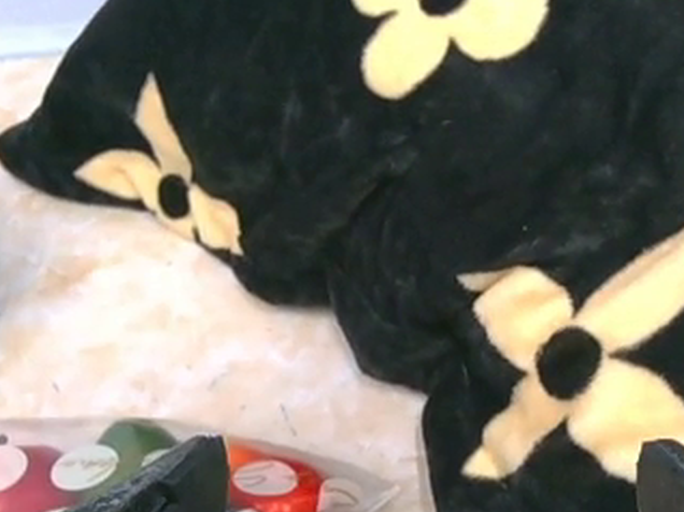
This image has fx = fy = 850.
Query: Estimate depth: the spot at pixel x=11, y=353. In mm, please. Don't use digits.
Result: five hundred sixty-nine millimetres
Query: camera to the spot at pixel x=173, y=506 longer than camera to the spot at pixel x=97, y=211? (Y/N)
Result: N
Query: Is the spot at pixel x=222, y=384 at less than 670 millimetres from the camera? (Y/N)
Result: Y
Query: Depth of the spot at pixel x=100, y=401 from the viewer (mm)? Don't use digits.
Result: five hundred thirty-two millimetres
